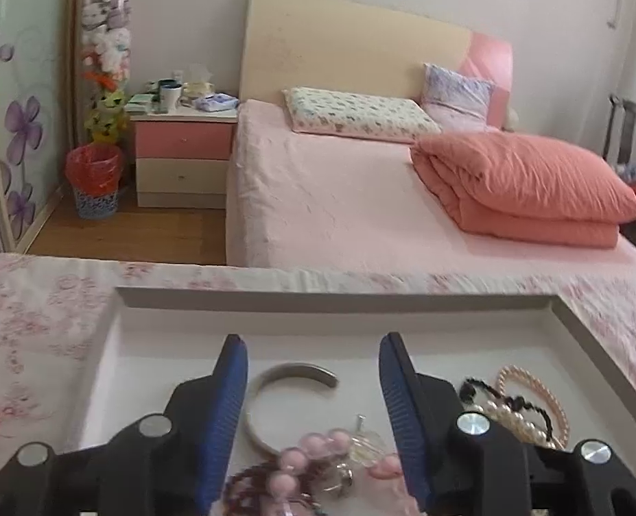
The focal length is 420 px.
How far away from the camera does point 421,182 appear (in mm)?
1390

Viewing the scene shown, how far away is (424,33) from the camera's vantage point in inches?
74.12

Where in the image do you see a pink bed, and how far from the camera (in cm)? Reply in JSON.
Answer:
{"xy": [350, 208], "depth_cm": 113.6}

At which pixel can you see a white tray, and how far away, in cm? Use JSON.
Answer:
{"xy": [151, 338], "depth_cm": 23.6}

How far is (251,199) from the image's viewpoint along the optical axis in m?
1.14

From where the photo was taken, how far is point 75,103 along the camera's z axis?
173.6 centimetres

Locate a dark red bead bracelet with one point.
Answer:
(248, 510)

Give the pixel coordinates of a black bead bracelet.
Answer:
(515,407)

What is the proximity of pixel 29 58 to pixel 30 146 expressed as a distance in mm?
365

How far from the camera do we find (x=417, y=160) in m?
1.47

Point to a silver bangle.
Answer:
(289, 379)

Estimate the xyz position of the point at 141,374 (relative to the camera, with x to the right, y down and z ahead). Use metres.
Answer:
(-0.099, 0.066, 0.216)

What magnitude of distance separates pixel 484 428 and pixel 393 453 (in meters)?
0.13

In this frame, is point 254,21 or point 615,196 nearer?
point 615,196

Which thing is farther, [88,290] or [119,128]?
[119,128]

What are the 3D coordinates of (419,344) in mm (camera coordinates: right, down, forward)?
(68, 58, 273)

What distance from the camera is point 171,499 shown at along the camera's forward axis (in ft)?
0.20

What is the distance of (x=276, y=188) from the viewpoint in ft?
3.87

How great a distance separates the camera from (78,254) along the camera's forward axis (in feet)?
4.78

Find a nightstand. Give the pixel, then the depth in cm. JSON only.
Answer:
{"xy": [179, 160], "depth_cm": 173.4}

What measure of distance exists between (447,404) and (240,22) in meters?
2.08

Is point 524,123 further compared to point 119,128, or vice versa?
point 524,123

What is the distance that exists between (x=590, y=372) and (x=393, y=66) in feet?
6.55
